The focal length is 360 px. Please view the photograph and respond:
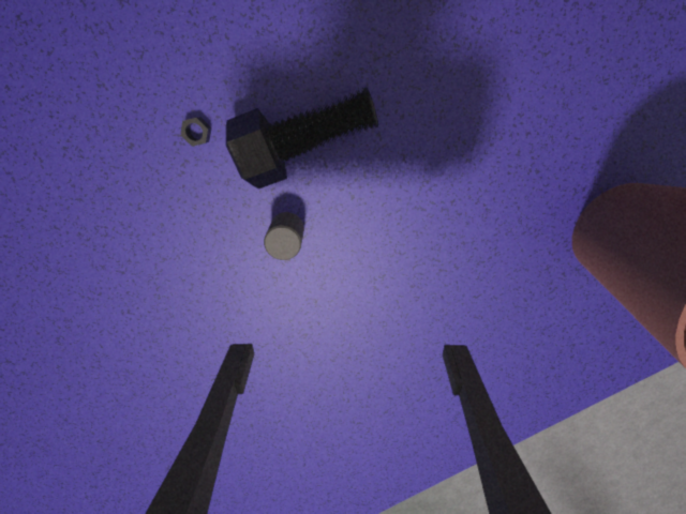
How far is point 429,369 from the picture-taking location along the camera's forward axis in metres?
0.261

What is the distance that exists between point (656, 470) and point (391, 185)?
244.7cm

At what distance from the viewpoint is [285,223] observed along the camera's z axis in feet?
0.621

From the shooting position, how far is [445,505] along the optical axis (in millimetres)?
1823

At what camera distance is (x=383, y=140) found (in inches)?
7.62

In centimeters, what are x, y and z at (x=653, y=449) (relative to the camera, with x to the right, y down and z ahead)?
(148.0, 91.7, 169.9)

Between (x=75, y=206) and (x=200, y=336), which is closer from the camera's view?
(x=75, y=206)

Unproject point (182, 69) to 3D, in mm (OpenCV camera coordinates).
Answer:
(-79, -93, 176)

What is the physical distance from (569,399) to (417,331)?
144mm

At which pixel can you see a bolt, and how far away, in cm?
(292,137), 17.1 cm

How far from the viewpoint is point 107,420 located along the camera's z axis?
0.888 ft

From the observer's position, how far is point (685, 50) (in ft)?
0.593

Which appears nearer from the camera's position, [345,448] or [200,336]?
[200,336]

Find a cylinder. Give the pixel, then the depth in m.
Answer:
(284, 236), 0.187 m

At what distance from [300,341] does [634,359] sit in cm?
24.7

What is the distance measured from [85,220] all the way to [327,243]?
14.0 centimetres

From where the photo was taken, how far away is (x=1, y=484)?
11.65 inches

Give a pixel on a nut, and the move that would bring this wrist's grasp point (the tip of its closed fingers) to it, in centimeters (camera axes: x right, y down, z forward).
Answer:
(188,134), offset (-8.2, -9.8, 5.1)

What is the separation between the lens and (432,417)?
0.282 meters

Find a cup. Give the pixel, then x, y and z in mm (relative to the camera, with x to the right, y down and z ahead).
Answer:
(640,255), at (137, -1, 164)
